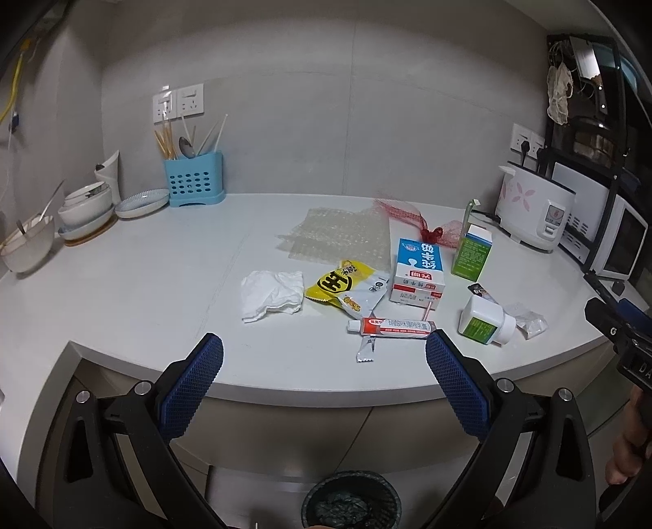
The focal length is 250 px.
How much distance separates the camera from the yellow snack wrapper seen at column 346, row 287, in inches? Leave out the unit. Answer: 12.1
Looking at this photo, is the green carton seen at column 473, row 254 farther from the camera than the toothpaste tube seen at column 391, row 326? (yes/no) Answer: Yes
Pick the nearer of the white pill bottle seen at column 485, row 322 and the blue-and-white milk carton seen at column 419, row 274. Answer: white pill bottle
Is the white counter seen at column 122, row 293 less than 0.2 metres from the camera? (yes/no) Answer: No
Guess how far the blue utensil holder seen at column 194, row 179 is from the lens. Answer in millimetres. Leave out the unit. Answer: 541
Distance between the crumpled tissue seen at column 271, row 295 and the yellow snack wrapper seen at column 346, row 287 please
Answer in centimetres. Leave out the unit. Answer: 9.2
